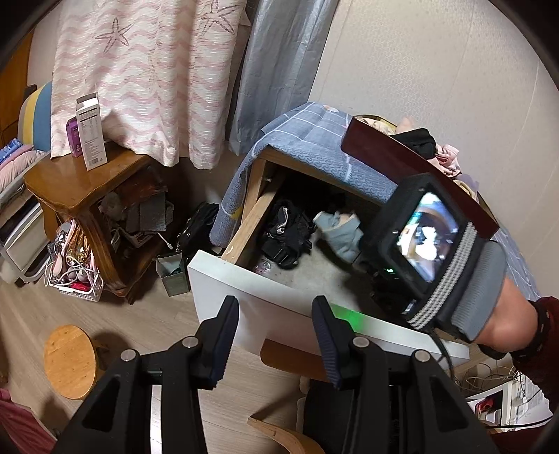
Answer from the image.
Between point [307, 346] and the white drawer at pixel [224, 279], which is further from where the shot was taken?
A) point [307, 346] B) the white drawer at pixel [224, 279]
A
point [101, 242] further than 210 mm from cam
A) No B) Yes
B
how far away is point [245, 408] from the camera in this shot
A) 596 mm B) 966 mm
A
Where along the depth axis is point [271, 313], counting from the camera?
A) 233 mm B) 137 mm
B
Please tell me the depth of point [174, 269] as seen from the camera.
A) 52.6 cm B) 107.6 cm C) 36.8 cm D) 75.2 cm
D
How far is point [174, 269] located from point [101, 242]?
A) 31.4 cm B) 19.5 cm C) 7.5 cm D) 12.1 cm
A
